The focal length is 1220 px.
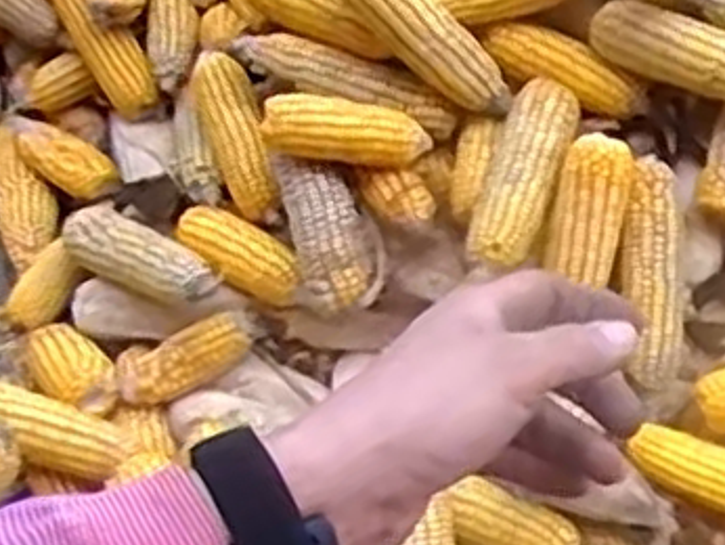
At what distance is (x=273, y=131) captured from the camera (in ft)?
3.127

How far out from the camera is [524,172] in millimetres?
904

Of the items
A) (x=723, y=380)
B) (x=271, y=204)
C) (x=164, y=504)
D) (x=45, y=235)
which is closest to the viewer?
(x=164, y=504)

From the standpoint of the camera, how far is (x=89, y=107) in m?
1.184

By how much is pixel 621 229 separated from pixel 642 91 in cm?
12.3

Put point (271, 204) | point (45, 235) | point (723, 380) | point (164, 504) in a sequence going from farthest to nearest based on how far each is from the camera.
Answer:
1. point (45, 235)
2. point (271, 204)
3. point (723, 380)
4. point (164, 504)

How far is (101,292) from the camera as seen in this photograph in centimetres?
105.7

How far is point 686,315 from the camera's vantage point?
0.937 metres

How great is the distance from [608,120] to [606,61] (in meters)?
0.048

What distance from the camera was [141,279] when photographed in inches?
40.69

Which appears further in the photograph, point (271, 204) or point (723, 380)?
point (271, 204)

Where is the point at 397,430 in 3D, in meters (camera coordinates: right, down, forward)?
(0.011, 0.048, 0.383)

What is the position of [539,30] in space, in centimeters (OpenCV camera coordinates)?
(14.2, -19.5, 96.4)

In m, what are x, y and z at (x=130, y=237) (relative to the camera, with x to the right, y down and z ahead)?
(-0.189, -0.030, 1.040)

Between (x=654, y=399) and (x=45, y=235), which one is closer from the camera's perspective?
(x=654, y=399)

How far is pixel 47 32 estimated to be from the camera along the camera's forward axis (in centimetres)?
118.7

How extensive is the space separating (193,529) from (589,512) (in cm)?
57.7

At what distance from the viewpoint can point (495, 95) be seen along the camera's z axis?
956 millimetres

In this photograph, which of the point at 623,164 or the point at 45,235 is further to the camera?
the point at 45,235

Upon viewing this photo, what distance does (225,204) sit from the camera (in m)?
1.055

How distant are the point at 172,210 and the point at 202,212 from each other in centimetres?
6.8

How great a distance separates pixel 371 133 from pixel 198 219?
0.605 feet

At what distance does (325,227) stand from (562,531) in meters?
0.291
